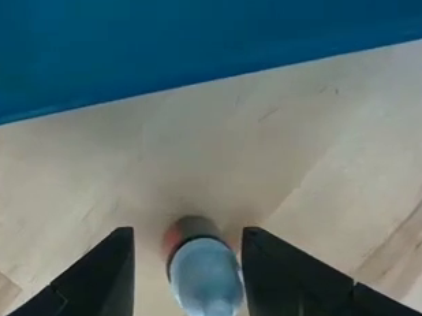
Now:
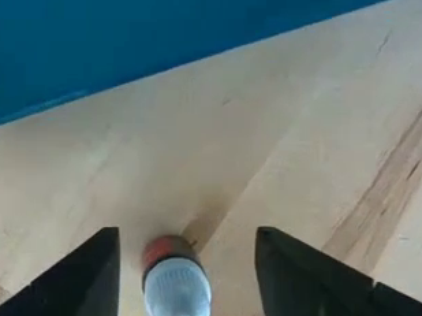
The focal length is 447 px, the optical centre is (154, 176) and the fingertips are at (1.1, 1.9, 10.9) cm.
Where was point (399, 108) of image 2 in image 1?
out of view
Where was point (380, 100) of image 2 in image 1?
out of view
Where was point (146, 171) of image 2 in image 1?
[176, 176]
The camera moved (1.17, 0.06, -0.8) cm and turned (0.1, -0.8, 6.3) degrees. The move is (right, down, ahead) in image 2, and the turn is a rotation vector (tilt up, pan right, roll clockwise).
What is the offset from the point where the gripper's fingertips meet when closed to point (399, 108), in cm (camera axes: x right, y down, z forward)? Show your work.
Same point in image 1: out of view, so can't triangulate
Depth by eye: about 14.5 cm
Right of the camera = (x - centre x) * depth / focal length = (399 - 154) * 14.5 / 447 = 7.9 cm
Down from the camera = (y - centre y) * depth / focal length = (108 - 176) * 14.5 / 447 = -2.2 cm
Offset = (right, down, depth) - fingertips = (7.9, -2.2, 14.5) - (1.1, 1.9, 10.9) = (6.8, -4.1, 3.6) cm
Would the fingertips close on that exact spot? no
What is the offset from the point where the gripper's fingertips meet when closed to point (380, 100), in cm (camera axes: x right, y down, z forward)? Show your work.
Same point in image 1: out of view, so can't triangulate
Depth by eye: about 14.5 cm
Right of the camera = (x - centre x) * depth / focal length = (380 - 154) * 14.5 / 447 = 7.3 cm
Down from the camera = (y - centre y) * depth / focal length = (100 - 176) * 14.5 / 447 = -2.5 cm
Offset = (right, down, depth) - fingertips = (7.3, -2.5, 14.5) - (1.1, 1.9, 10.9) = (6.2, -4.4, 3.6) cm
Would the fingertips close on that exact spot? no
